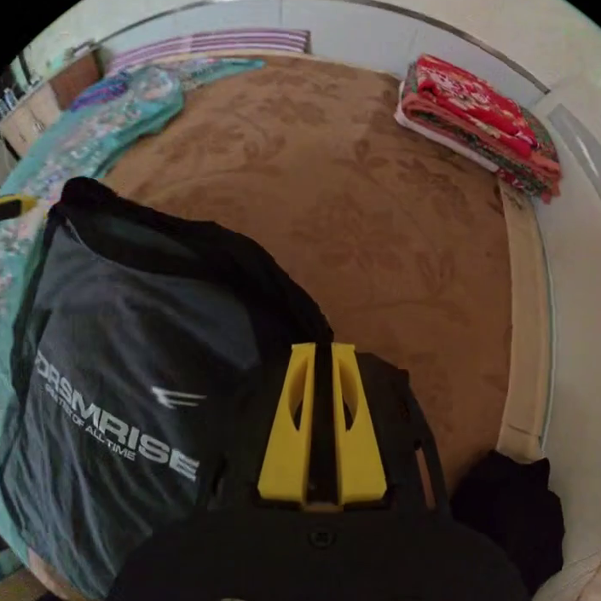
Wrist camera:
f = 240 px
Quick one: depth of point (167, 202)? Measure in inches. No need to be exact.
It's roughly 17 inches from the lens.
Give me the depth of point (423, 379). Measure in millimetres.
329 millimetres or so.
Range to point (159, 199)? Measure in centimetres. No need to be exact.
The camera is 44 centimetres from point (159, 199).
